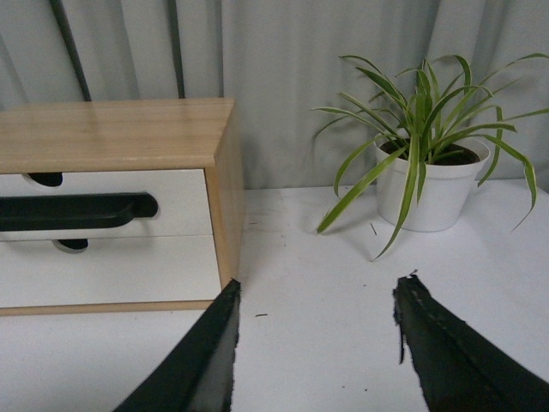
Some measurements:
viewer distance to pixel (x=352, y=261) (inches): 20.2
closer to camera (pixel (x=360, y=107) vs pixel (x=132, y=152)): pixel (x=132, y=152)
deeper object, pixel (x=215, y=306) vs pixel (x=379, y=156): pixel (x=379, y=156)
